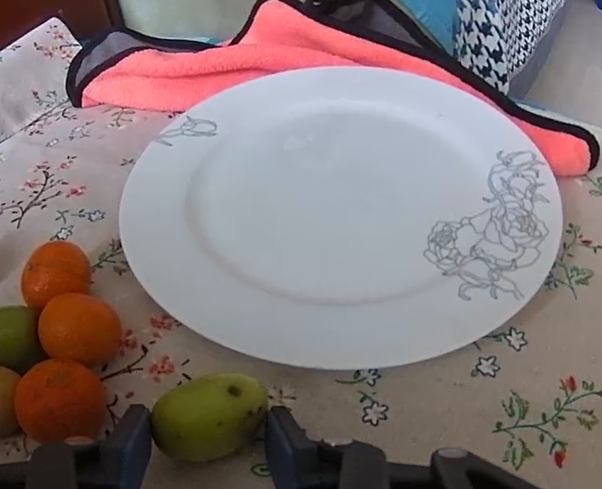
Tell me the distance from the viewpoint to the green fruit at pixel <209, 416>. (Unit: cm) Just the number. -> 14.9
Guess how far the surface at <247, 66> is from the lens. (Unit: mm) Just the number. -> 321
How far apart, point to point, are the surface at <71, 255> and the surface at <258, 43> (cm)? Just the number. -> 21.3
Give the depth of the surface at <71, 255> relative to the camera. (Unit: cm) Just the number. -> 20.0
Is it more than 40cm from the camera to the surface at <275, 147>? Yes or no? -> no
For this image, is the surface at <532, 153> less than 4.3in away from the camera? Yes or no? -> no
